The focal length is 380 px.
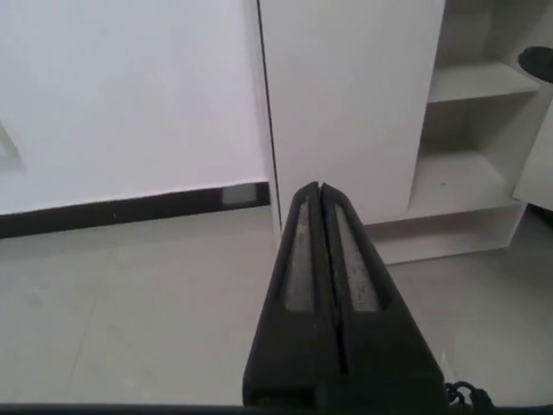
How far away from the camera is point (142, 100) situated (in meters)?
0.71

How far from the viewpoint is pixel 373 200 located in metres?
0.61

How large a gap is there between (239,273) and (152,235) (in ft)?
0.73

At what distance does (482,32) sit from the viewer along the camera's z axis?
2.227ft

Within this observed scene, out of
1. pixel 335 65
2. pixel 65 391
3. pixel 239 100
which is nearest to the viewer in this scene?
pixel 335 65

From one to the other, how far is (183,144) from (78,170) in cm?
22.1

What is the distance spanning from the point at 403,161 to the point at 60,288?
0.68m

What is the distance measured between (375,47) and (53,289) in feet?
2.34

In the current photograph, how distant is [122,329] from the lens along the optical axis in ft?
2.18

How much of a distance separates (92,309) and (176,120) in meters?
0.39

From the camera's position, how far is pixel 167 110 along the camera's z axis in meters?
0.72

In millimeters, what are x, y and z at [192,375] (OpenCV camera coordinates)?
(-134, 267, 594)

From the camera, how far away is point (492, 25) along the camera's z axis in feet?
2.18

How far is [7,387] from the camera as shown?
1.983 ft

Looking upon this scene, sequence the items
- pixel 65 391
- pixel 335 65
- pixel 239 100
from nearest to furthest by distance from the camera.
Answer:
pixel 335 65 < pixel 65 391 < pixel 239 100

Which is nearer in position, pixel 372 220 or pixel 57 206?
pixel 372 220

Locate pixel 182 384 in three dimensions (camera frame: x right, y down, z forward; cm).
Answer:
(-14.8, 27.7, 58.4)

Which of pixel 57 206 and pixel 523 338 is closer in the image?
pixel 523 338

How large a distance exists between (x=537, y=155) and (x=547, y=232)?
267 millimetres

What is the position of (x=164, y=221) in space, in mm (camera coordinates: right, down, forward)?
(-253, 33, 848)

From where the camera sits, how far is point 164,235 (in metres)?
0.82

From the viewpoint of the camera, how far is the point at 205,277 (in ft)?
2.40

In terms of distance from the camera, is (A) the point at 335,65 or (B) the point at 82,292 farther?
(B) the point at 82,292
